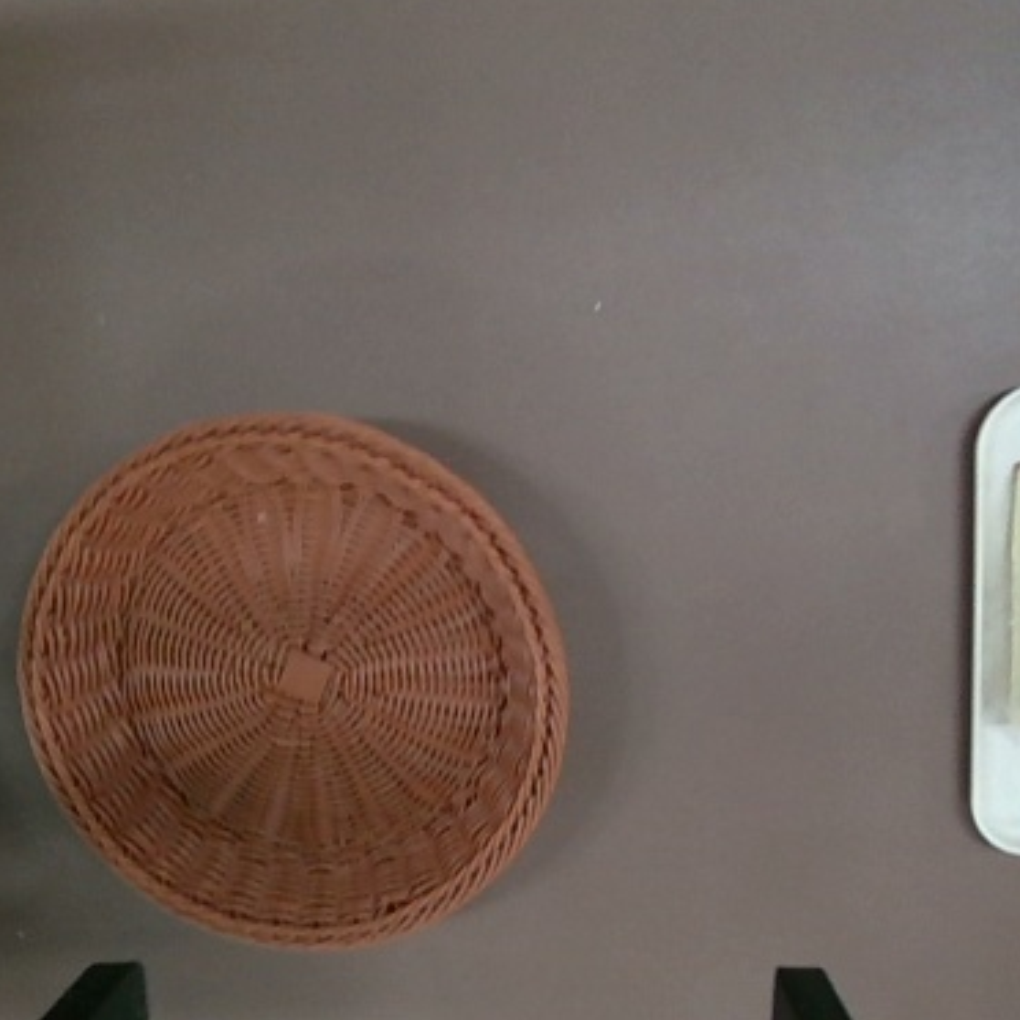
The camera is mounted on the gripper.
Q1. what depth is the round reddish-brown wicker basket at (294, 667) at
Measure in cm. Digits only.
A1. 60.0

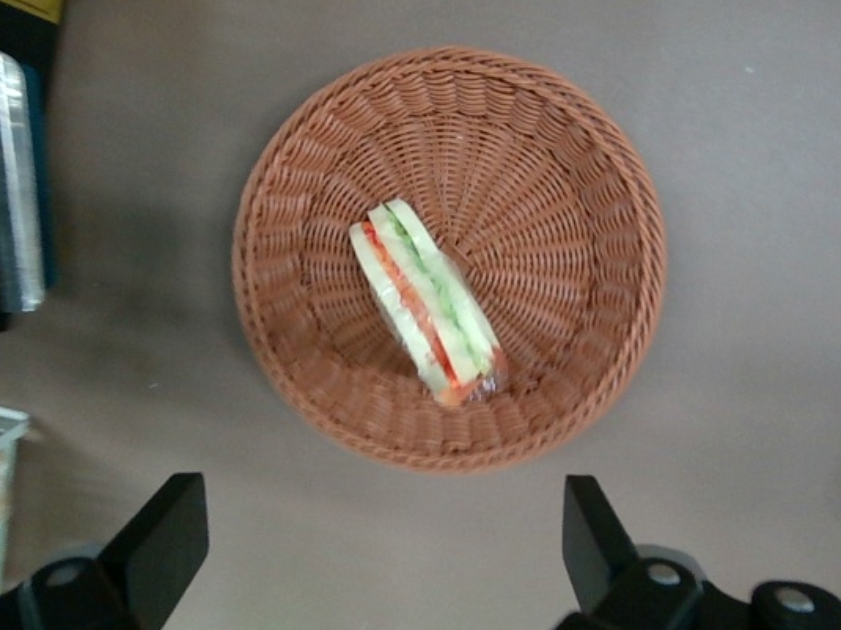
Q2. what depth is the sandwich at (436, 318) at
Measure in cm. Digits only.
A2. 37.7

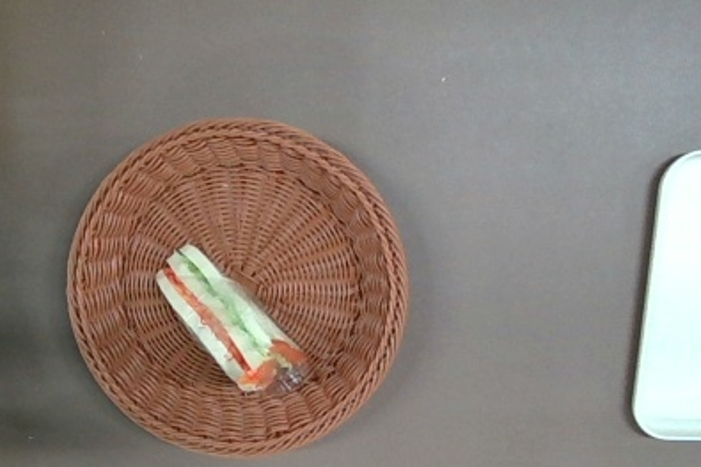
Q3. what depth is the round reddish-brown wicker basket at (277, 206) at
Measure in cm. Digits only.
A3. 61.8

